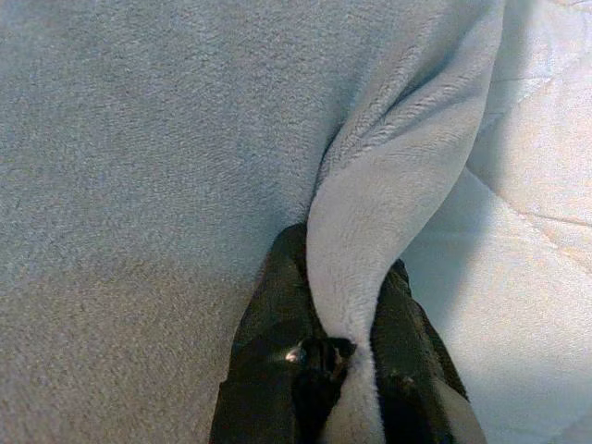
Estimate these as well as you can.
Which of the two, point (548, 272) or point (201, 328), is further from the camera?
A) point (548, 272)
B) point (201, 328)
A
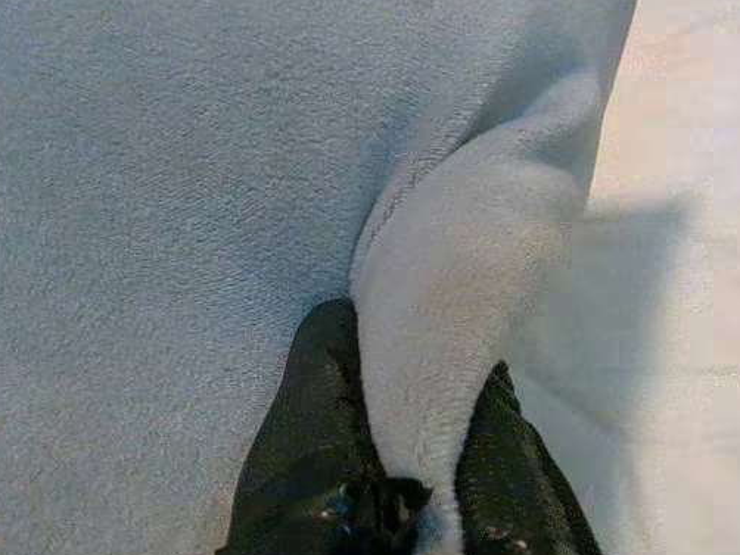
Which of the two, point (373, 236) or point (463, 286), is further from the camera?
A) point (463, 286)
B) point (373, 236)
B
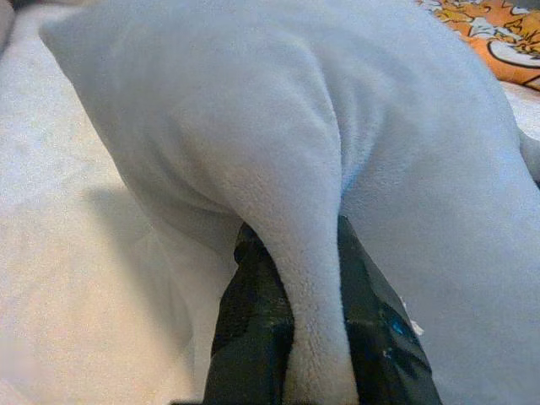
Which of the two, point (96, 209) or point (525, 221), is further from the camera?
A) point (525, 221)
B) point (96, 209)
B
